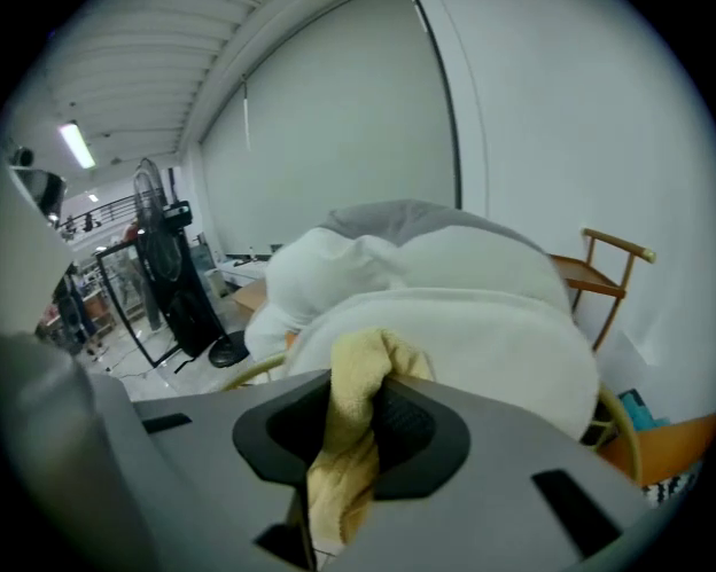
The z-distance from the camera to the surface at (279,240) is 1622mm.
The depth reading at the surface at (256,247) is 1920mm.
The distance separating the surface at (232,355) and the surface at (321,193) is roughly 1349mm.
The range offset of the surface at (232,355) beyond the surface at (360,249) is 790mm.
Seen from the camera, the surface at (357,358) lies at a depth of 89mm.
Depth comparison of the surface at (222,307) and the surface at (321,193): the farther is the surface at (222,307).
